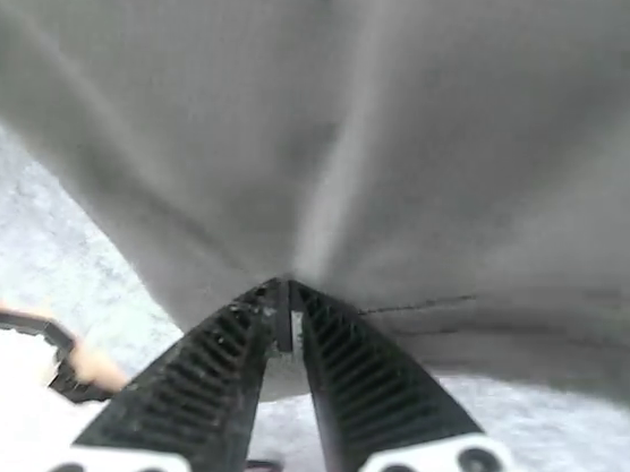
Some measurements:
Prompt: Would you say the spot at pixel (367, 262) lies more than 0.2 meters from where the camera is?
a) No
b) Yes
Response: a

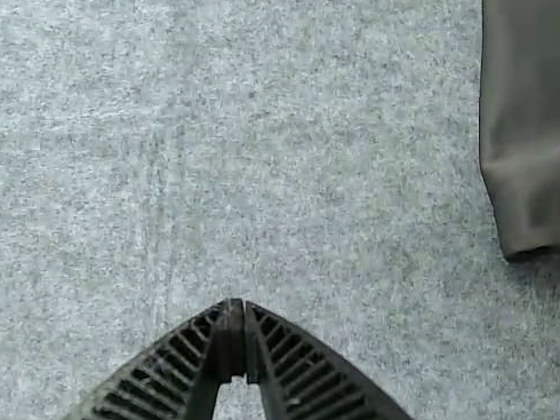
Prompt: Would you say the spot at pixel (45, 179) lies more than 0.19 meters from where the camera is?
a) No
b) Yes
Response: b

